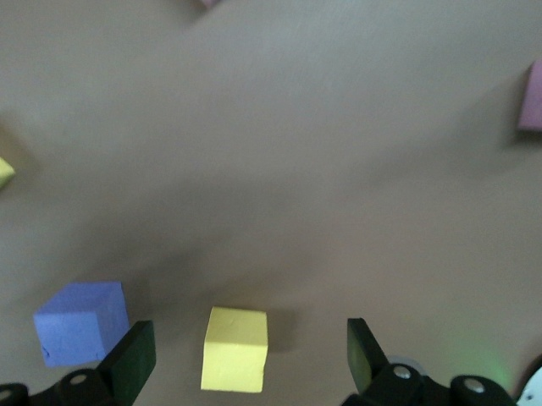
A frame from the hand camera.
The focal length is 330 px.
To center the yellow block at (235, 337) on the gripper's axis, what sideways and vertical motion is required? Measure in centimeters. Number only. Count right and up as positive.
(-2.5, -9.1)
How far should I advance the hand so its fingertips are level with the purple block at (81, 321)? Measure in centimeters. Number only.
14.4
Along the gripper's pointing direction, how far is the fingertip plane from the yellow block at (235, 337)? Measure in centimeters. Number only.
15.2
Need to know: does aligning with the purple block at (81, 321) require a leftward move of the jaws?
yes
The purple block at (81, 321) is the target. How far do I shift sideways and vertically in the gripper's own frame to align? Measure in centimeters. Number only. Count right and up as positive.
(-17.2, -7.1)
